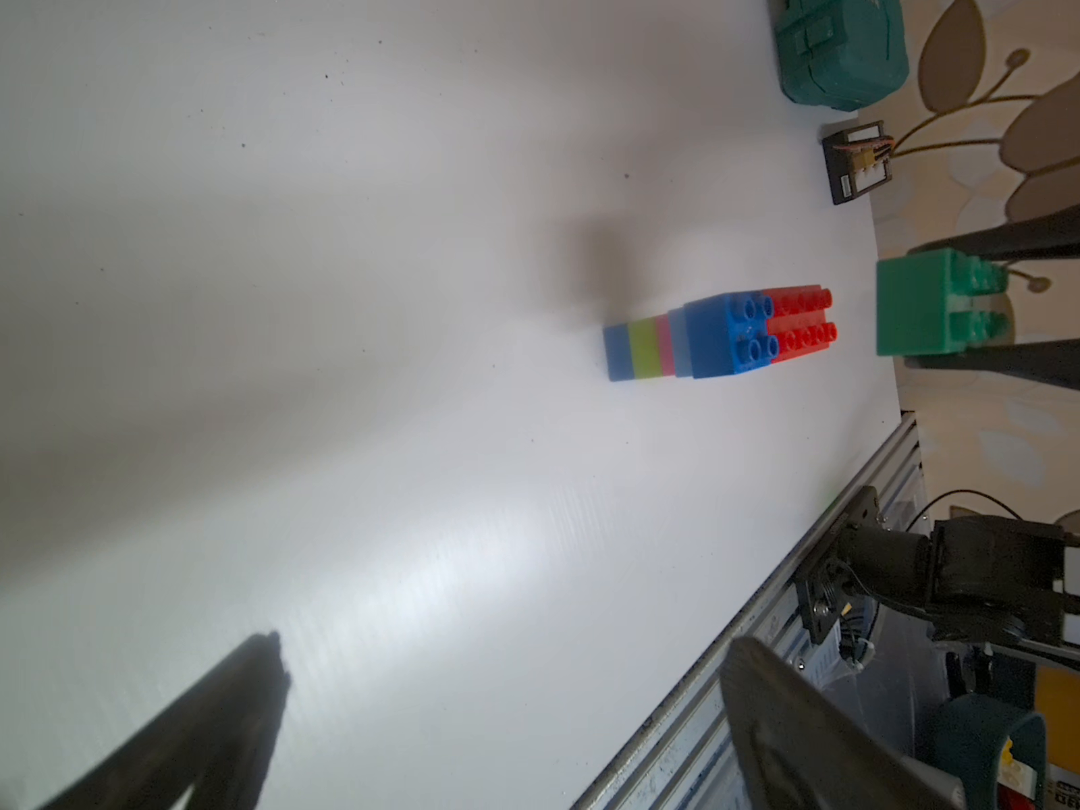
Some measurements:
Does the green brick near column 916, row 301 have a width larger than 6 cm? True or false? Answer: False
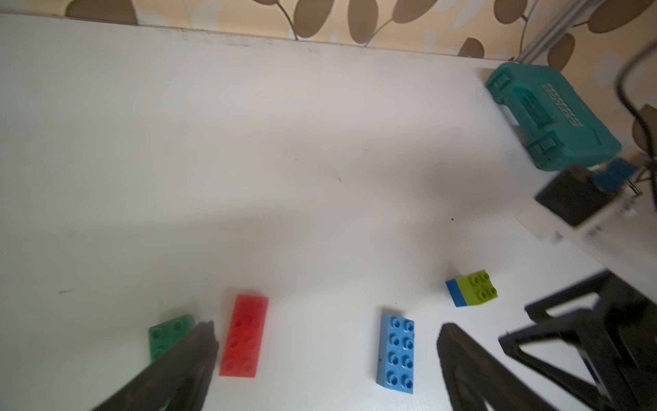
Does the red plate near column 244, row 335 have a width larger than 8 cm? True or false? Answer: False
